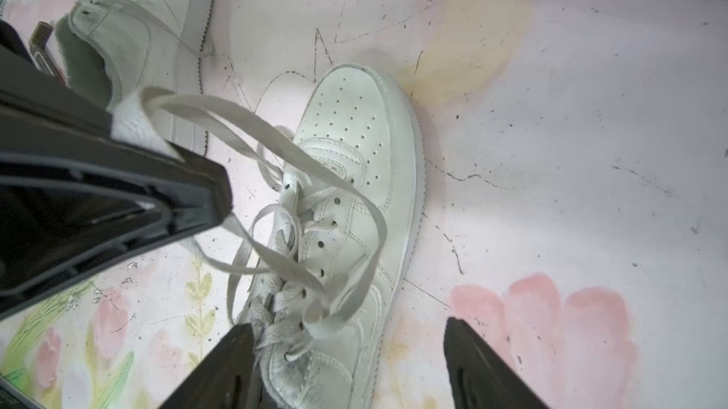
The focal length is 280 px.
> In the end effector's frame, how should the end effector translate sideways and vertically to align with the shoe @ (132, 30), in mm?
left 187, up 87
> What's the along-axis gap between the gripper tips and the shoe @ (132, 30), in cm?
20.4
